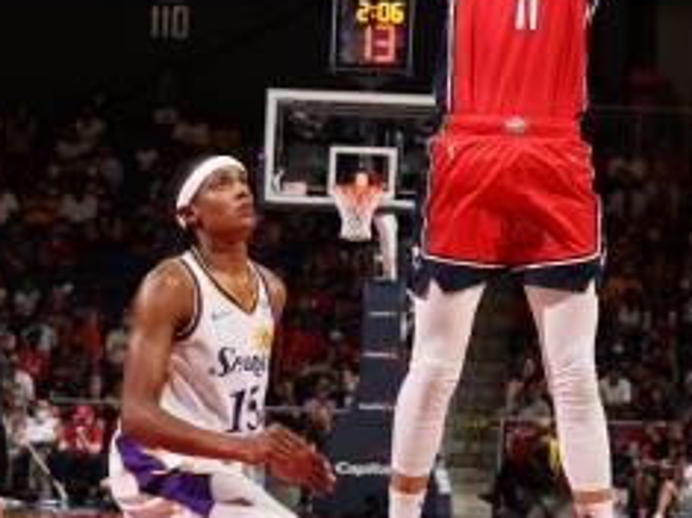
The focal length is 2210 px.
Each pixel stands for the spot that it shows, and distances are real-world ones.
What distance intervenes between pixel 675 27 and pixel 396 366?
1292cm

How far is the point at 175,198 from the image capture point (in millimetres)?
6931

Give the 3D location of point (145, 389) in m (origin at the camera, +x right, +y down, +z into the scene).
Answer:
(-0.57, 0.37, 6.42)

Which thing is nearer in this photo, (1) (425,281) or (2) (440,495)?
(1) (425,281)

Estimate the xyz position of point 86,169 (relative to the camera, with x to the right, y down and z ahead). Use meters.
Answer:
(-3.10, -1.08, 26.86)

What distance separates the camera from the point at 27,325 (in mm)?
23205

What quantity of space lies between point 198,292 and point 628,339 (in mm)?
16357

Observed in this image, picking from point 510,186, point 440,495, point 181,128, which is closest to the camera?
point 510,186

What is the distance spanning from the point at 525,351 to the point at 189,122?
650cm

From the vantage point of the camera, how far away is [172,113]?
28094mm

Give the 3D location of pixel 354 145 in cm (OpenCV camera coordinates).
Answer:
(7, -88, 1723)

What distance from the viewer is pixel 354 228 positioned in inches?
670

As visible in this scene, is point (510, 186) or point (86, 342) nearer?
point (510, 186)

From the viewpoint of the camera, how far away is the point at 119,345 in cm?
2120

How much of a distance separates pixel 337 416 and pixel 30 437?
12.3 feet

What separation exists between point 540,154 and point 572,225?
0.24 m

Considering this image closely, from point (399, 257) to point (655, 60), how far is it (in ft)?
39.2

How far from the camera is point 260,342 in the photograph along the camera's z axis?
22.3 feet

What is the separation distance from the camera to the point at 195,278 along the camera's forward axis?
21.8 ft

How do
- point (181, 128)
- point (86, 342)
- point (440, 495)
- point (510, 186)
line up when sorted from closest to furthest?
point (510, 186)
point (440, 495)
point (86, 342)
point (181, 128)

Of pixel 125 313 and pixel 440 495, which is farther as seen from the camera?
pixel 125 313

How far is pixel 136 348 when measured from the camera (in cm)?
649

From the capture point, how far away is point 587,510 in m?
6.95
